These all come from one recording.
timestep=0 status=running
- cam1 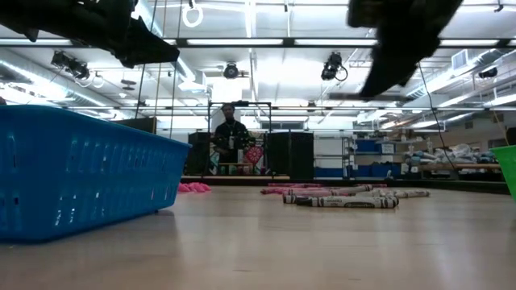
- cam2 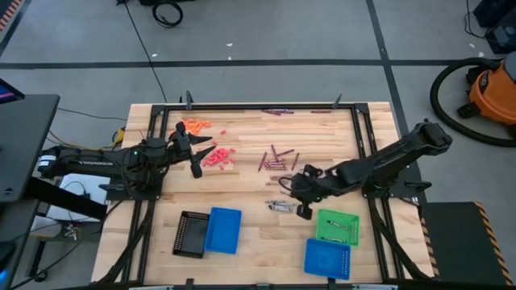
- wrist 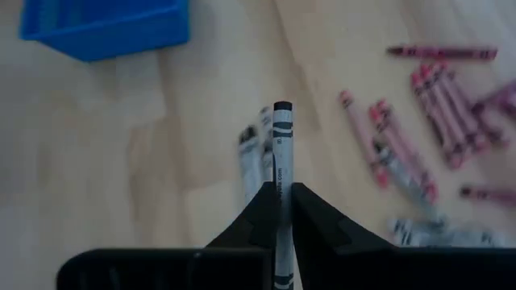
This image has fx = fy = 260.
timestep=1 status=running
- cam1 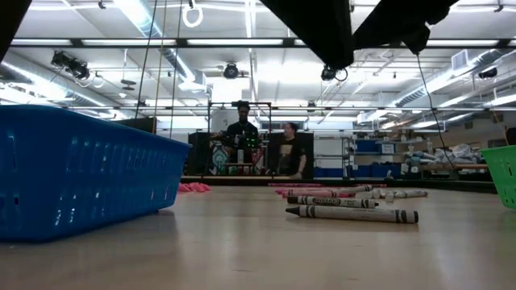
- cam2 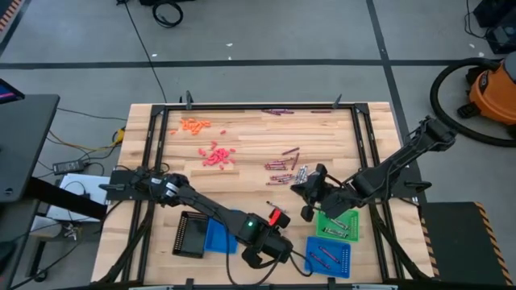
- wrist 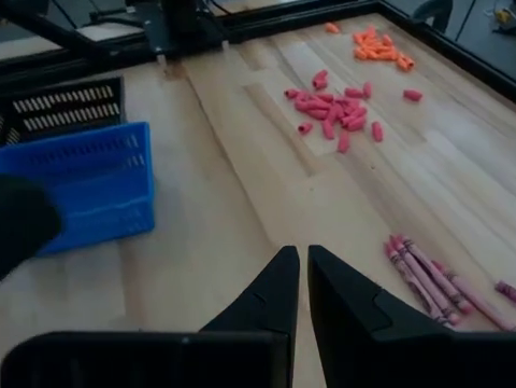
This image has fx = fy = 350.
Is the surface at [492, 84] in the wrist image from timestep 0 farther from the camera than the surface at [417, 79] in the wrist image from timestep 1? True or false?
false
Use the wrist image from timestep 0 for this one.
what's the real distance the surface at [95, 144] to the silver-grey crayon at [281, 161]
about 9.0 inches
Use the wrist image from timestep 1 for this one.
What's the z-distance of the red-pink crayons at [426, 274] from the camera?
about 11.6 inches
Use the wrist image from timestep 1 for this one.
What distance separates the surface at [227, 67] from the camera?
about 21.6 inches
